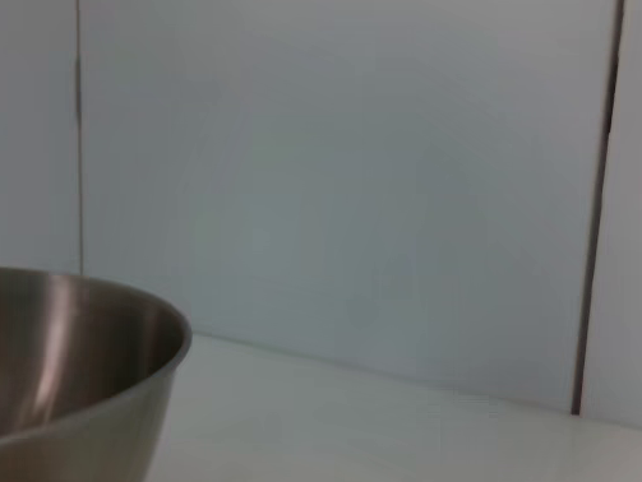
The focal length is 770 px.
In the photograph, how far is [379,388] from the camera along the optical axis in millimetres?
499

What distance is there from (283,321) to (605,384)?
0.726ft

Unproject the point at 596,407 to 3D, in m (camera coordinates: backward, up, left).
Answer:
(-0.457, -0.099, -0.164)

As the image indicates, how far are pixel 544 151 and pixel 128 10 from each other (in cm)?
32.2

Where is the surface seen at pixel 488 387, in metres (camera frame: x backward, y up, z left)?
(-0.488, -0.093, -0.106)

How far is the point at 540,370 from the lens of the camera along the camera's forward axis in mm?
470

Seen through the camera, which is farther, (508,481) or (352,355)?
(352,355)

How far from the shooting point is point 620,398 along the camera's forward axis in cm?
44.9

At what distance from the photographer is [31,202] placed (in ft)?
2.15

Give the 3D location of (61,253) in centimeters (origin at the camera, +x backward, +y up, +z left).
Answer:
(-64.9, -1.0, 21.4)

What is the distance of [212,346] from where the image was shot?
574mm

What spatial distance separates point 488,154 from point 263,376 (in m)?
0.20

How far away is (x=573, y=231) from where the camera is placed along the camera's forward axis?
17.55 inches

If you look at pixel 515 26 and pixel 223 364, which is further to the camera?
pixel 223 364

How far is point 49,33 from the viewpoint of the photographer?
0.62m

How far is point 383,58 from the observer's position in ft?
1.59

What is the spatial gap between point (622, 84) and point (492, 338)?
16.8cm

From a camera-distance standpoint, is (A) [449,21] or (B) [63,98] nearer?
(A) [449,21]

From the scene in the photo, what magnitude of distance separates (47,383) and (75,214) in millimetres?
323

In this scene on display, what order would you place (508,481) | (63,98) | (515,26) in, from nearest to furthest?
(508,481)
(515,26)
(63,98)

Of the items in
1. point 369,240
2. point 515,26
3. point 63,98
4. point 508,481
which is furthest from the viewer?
point 63,98

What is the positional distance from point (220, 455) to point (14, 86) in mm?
398

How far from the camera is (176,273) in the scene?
23.40 inches
